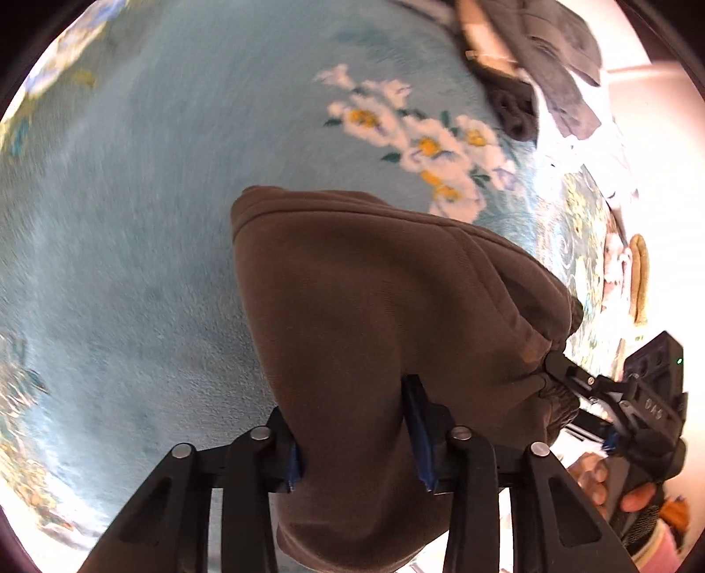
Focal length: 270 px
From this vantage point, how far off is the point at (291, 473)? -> approx. 7.1 cm
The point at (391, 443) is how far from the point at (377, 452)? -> approx. 0.8 cm
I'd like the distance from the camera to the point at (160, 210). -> approx. 14.1 cm
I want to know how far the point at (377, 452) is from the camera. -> approx. 10.4 cm
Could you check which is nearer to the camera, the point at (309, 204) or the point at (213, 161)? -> the point at (309, 204)
